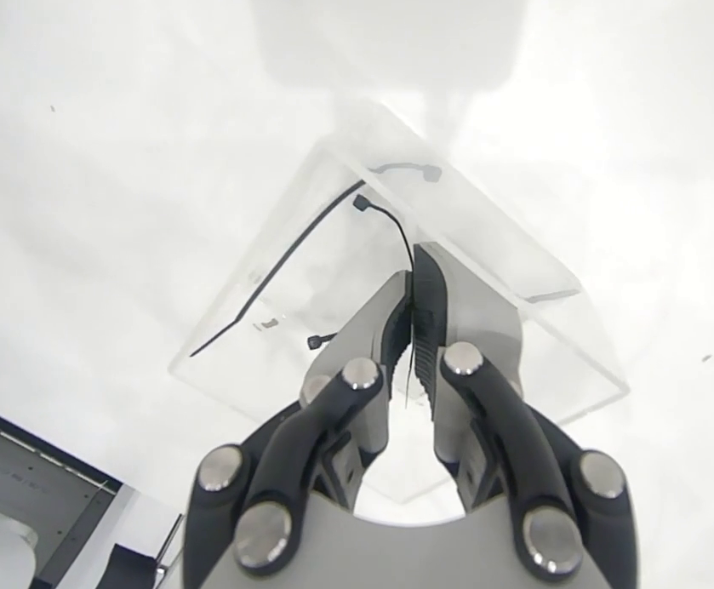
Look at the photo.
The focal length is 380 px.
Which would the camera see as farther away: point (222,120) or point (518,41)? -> Point (222,120)
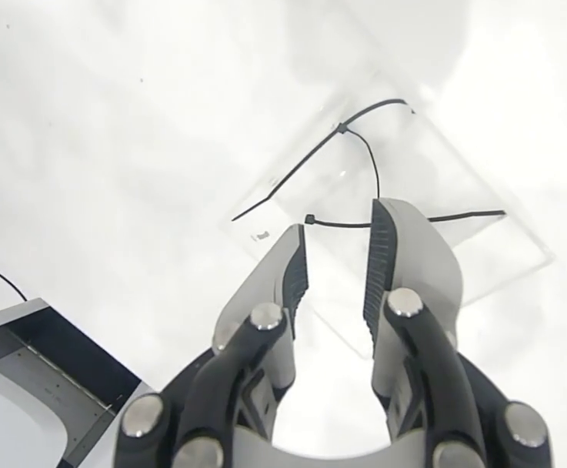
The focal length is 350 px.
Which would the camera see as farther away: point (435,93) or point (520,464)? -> Point (435,93)
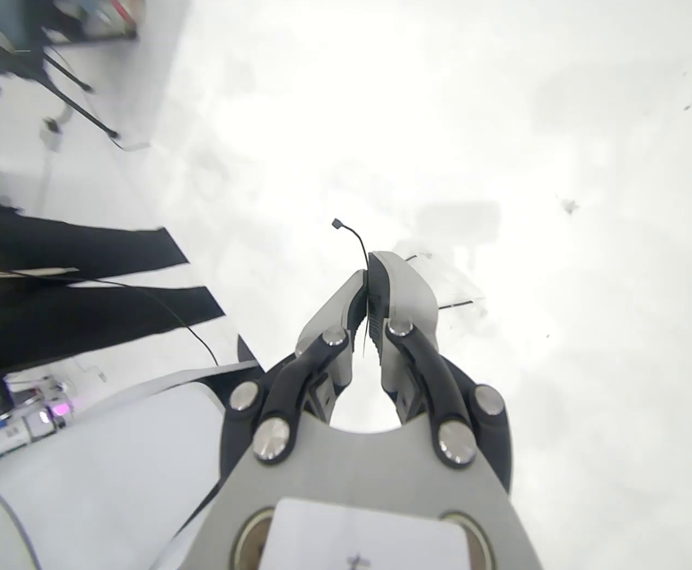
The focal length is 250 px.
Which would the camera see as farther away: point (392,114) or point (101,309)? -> Point (101,309)
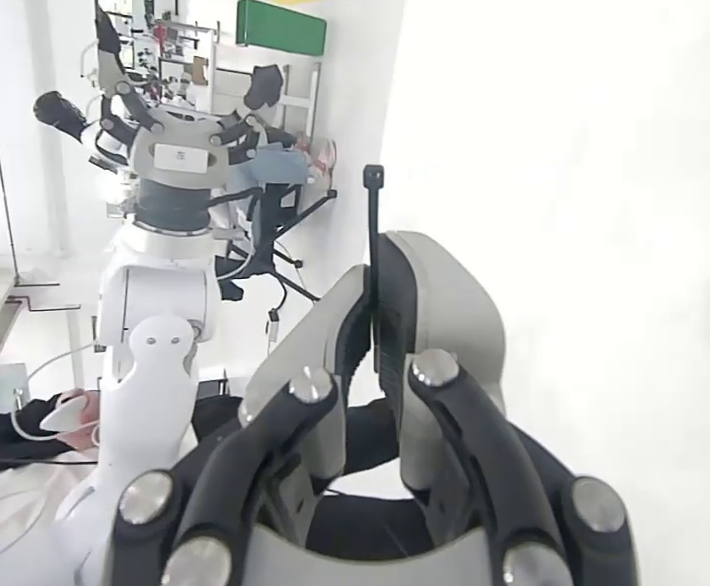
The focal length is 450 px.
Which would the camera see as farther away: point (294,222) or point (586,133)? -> Point (294,222)
